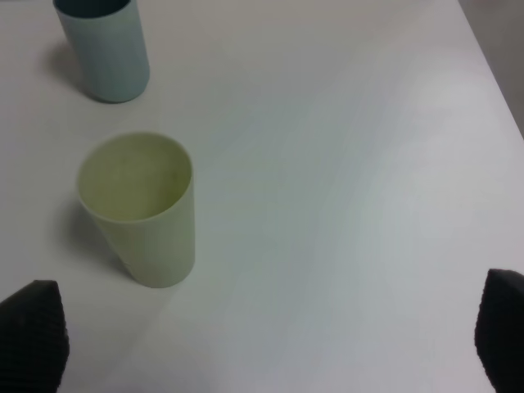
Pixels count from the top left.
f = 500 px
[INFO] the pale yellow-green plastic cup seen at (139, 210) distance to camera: 15.2 inches
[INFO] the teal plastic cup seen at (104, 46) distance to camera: 17.5 inches
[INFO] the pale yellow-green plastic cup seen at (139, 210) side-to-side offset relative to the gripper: left by 3.6 inches
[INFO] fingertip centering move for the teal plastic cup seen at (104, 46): left by 5.2 inches, up by 1.0 inches
